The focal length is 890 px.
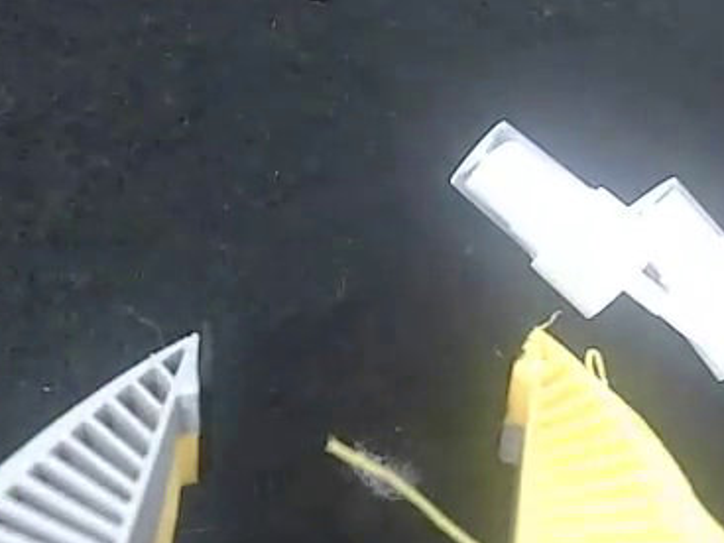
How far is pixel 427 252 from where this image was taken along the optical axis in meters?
0.19

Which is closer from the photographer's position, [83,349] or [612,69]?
[83,349]

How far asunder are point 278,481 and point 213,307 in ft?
0.11

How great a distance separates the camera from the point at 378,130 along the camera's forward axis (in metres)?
0.20

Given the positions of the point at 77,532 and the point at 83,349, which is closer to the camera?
the point at 77,532

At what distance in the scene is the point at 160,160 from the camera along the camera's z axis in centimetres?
17.8

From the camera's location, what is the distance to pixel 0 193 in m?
0.17

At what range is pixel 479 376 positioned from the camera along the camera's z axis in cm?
18.4

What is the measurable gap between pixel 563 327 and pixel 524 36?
0.08m

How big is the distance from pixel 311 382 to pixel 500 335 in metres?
0.04

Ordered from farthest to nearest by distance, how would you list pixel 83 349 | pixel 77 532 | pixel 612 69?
1. pixel 612 69
2. pixel 83 349
3. pixel 77 532

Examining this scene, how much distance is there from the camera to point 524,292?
0.638ft

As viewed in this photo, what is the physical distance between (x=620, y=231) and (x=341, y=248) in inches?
2.25

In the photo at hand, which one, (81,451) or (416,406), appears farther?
(416,406)

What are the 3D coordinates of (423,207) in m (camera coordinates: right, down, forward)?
(0.013, -0.014, 0.194)

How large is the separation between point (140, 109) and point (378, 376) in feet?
0.24

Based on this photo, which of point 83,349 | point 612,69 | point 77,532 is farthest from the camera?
point 612,69

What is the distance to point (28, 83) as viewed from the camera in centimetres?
17.5

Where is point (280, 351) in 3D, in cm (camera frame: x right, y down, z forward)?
(-1.6, 1.5, 17.2)

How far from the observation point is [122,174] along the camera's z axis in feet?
0.57

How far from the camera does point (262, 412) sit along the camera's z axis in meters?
0.17

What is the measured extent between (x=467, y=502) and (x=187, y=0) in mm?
121

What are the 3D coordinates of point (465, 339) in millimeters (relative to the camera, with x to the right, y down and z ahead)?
(21, 14, 186)
